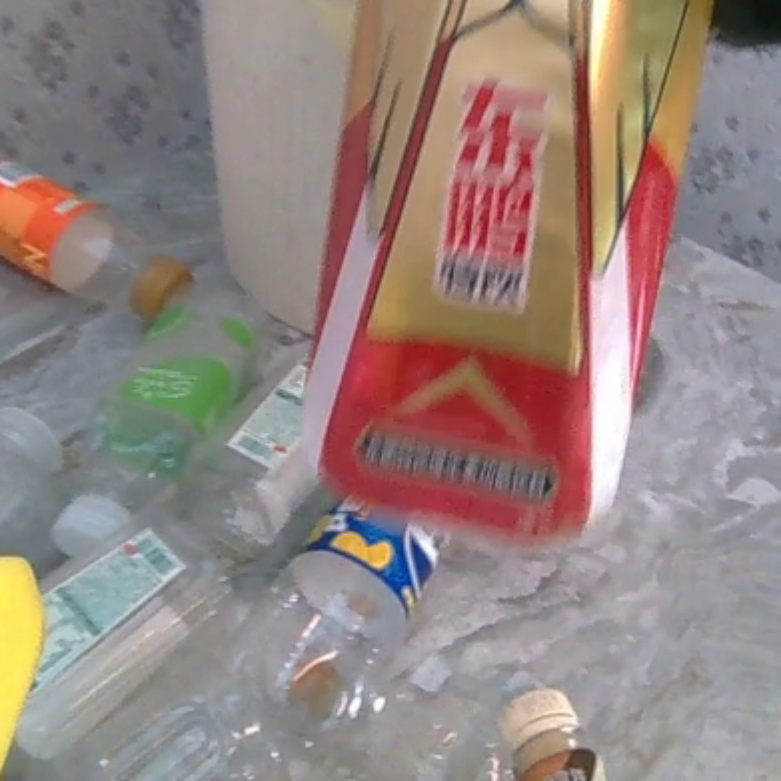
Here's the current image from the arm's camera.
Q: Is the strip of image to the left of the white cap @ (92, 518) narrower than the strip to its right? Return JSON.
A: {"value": "yes"}
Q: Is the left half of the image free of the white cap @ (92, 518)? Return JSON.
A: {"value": "no"}
